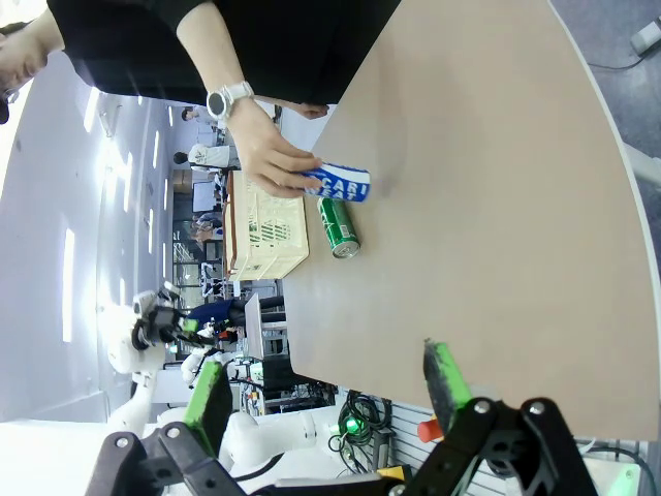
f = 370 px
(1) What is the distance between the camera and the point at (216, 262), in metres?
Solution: Close to 5.19m.
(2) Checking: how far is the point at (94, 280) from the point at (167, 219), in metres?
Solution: The distance is about 1.56m.
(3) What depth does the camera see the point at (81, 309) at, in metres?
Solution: Somewhere near 3.35m.
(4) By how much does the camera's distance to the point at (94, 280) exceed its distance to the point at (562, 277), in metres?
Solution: Around 3.59m, I think.
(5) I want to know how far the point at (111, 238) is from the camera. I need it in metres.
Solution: Approximately 4.39m.
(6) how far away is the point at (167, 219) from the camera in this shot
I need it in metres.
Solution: Maybe 5.12m.
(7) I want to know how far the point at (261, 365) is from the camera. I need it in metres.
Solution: That's 3.07m.
